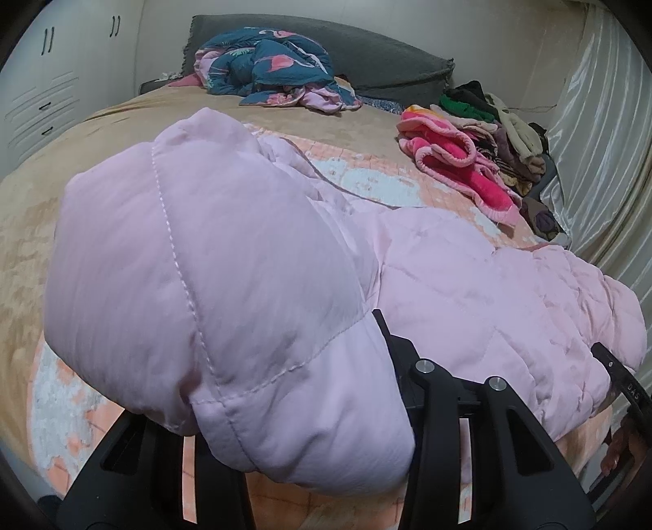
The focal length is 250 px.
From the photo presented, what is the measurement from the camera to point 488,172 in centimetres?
68.0

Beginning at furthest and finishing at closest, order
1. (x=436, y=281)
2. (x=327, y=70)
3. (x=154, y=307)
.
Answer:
(x=327, y=70)
(x=436, y=281)
(x=154, y=307)

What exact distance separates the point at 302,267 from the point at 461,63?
8.167 feet

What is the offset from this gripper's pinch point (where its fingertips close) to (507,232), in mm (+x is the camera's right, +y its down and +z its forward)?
(491, -106, 418)

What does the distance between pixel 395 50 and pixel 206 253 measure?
7.206ft

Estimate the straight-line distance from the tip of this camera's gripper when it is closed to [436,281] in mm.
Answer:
68

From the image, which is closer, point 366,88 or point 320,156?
point 320,156

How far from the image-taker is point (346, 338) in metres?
0.067

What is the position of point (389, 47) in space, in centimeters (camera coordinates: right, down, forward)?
(50.0, -165.6, 139.5)

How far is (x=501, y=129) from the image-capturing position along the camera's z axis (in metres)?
1.266

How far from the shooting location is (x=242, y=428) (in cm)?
4.4

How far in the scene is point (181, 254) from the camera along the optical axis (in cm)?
4.7

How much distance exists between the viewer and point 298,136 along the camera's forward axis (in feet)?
2.147

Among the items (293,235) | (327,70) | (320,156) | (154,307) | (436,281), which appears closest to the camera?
(154,307)

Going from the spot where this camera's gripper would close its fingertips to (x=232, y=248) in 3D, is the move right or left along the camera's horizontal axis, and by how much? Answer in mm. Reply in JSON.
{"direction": "left", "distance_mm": 20}

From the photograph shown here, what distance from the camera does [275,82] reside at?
885 mm

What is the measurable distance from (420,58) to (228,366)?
226.3cm

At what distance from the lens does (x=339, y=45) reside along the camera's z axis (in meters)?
1.389

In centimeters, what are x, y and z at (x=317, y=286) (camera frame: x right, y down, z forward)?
(-0.2, 0.7, 6.6)

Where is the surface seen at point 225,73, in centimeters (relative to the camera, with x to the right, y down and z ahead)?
(-54.0, -100.3, 99.9)

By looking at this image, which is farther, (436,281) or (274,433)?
(436,281)

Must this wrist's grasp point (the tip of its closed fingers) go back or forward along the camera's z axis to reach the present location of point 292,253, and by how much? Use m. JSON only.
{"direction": "back", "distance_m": 0.067}

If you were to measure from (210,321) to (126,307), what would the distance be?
20 millimetres

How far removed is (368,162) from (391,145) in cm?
30.2

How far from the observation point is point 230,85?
3.397 feet

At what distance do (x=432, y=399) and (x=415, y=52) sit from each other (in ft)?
7.511
